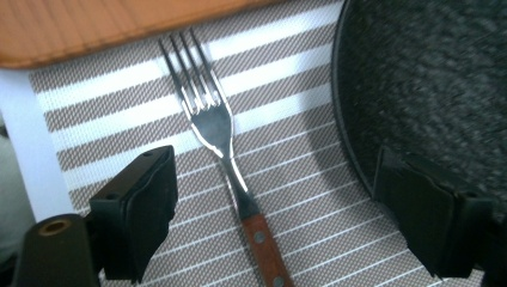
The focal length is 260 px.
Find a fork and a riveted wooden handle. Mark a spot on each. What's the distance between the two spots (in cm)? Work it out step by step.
Fork: at (200, 92), depth ≈ 15.0 cm
Riveted wooden handle: at (263, 243), depth ≈ 14.4 cm
Offset across the image ≈ 9.2 cm
Depth offset = 15.0 - 14.4 = 0.6 cm
Straight-line distance = sqrt(offset across the image^2 + depth offset^2) = sqrt(9.2^2 + 0.6^2) = 9.2 cm
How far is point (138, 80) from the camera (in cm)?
14.7
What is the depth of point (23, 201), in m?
0.142
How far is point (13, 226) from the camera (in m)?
0.142
